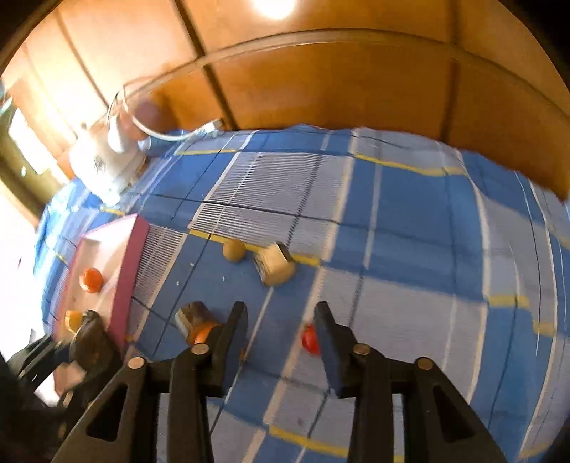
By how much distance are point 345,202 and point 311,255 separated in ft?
0.24

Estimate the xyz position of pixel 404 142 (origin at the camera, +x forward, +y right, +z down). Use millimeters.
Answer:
(256, 182, -156)

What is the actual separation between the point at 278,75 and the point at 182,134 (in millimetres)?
280

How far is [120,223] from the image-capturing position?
0.886 feet

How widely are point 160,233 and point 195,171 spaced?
12.1cm

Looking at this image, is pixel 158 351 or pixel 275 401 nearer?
pixel 275 401

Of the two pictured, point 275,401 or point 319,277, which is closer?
point 275,401

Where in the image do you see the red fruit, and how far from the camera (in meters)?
(309, 338), 0.155 meters

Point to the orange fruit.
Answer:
(203, 333)

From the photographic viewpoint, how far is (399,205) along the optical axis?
211 mm

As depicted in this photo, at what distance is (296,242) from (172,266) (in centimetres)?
15.0

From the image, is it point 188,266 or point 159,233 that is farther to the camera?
point 159,233

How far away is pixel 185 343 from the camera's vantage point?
0.623 feet

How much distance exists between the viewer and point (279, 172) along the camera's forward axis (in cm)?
27.6

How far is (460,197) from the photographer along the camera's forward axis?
18.5cm

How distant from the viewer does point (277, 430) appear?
0.13 m

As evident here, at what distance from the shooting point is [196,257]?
0.24 metres

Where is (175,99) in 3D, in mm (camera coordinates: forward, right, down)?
(345, -222, -315)

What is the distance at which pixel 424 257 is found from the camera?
177 mm
